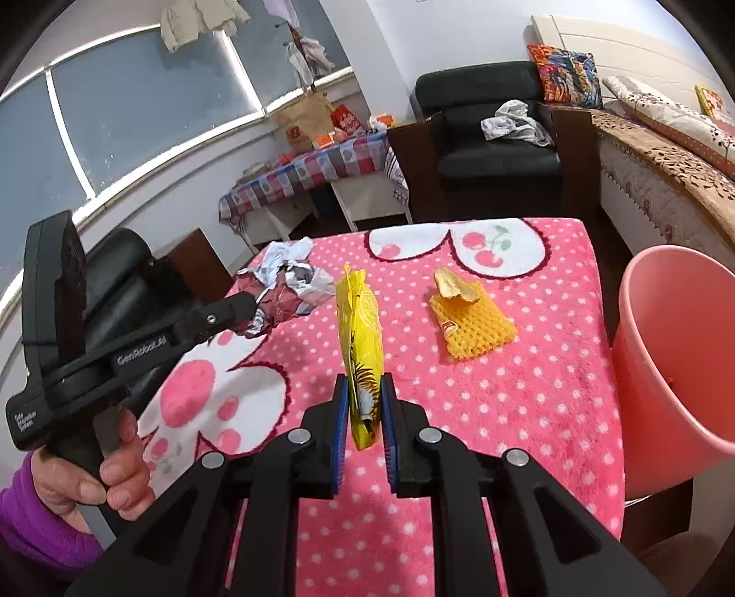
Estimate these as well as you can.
Q: Distance of the point at (302, 115) from camera < 300 centimetres?
A: yes
Q: Report the point-to-point distance between the point at (302, 115) and the point at (273, 348). Answer in centimetres. Just the number.
A: 166.8
Q: how far between the point at (145, 190) and the point at (343, 159)
Answer in centimetres. Just the number.
A: 122.8
Q: Length of the straight line joining the point at (169, 246) and the point at (469, 187)? Answer in centimetres. Just the number.
A: 132.3
Q: If you measured from the camera, would the point at (169, 246) or the point at (145, 190) be closer?
A: point at (169, 246)
